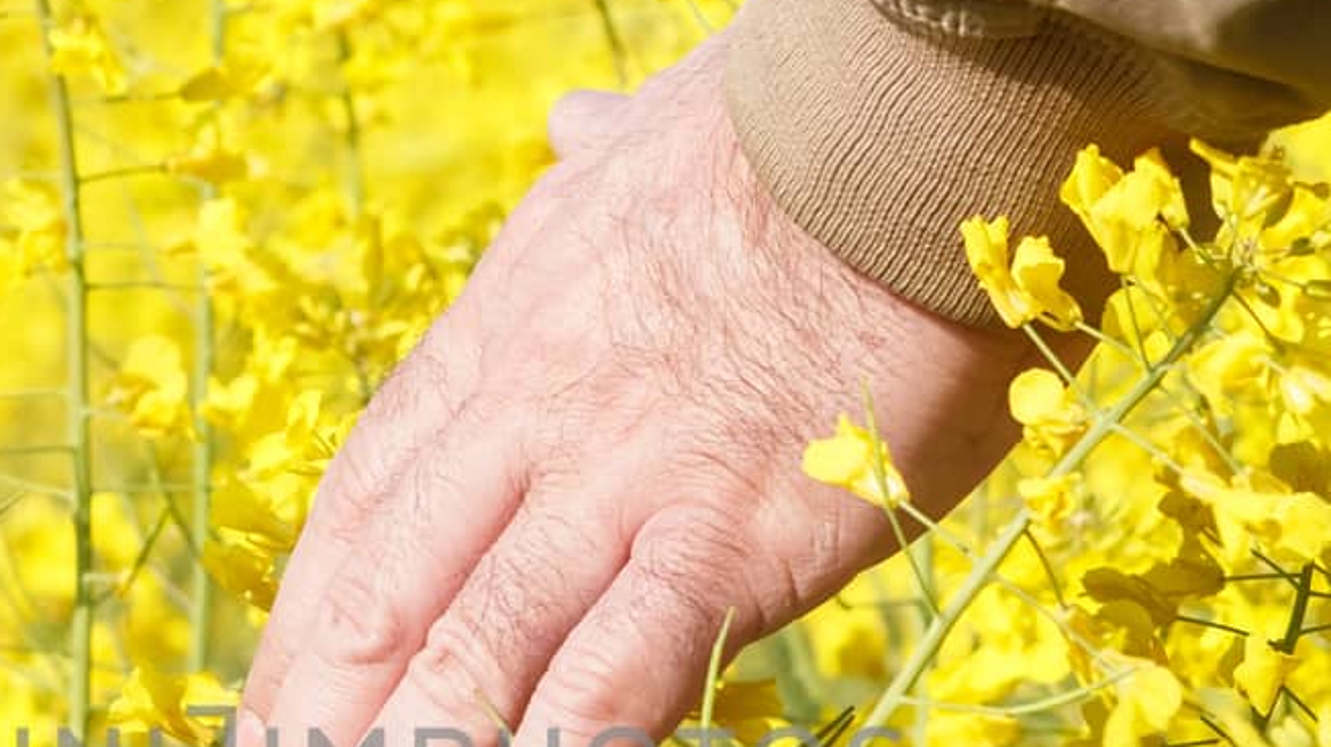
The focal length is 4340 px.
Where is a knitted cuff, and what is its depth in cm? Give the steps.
Location: (929, 127)
Edge pixels: (725, 72), (1189, 174)
Span in pixels = √((1189 - 725)² + (174 - 72)²) = 475 px
Actual span ≈ 8.8 cm
Depth = focal length × actual span / span in pixels = 4340 × 8.8 / 475 = 80.4 cm
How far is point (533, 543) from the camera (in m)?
0.801
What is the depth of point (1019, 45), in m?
0.803
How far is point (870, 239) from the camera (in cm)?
80.3
